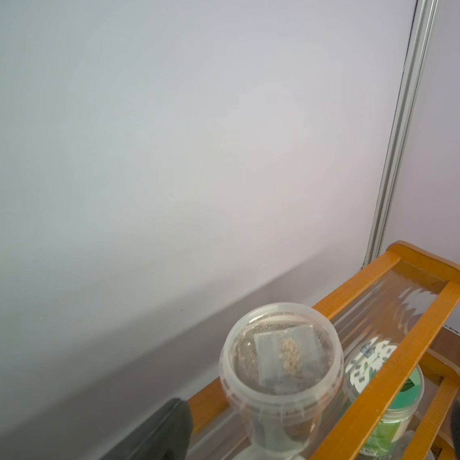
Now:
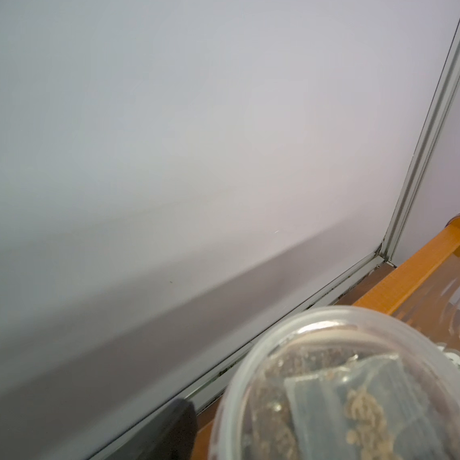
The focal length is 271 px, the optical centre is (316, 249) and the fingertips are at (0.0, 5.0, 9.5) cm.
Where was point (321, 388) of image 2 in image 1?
[270, 338]
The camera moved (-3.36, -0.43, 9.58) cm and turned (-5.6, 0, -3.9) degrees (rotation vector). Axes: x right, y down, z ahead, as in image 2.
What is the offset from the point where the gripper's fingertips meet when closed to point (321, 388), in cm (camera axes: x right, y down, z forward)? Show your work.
In image 1: (270, 338)
Lens distortion: small
Corrected for the turn = (270, 338) rotated by (5.6, 0, 3.9) degrees = (266, 306)
Parallax in y = 306 − 388 = -82 px
Pixels from centre = 306 − 249 = 57 px
Depth = (focal length × move down − pixels from centre × move ahead) ÷ parallax = (271 × (-0.43) − 57 × 9.58) ÷ (-82) = (-116.53 − 546.06) ÷ (-82) = -662.59 ÷ (-82) = 8.1 cm
Right of the camera ≈ 0.2 cm
Down from the camera ≈ 3.9 cm
Offset = (right, down, depth) − fingertips = (0.2, 3.9, 8.1) − (0.0, 5.0, 9.5) = (0.2, -1.1, -1.4) cm
Would closing now pinch that exact spot? maybe
